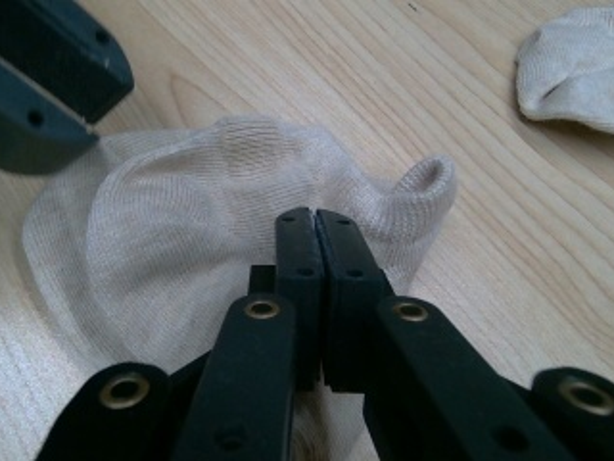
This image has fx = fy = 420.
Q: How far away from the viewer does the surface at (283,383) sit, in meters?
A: 0.050 m
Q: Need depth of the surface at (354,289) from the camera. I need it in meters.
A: 0.068 m
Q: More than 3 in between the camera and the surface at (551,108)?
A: yes
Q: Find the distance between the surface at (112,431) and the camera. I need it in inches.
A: 1.8 in
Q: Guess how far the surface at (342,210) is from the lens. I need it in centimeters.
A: 10.1 cm
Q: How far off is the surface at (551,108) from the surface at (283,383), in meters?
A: 0.145 m
